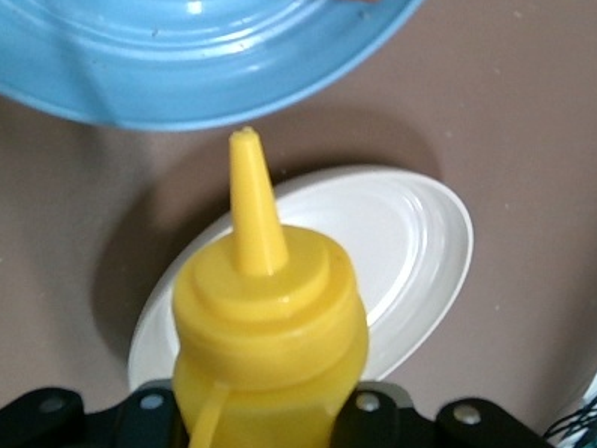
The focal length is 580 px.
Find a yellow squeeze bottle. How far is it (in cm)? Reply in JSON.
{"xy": [269, 313], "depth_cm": 10.0}
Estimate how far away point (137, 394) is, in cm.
11.2
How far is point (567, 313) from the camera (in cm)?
54.1
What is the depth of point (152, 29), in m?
0.198
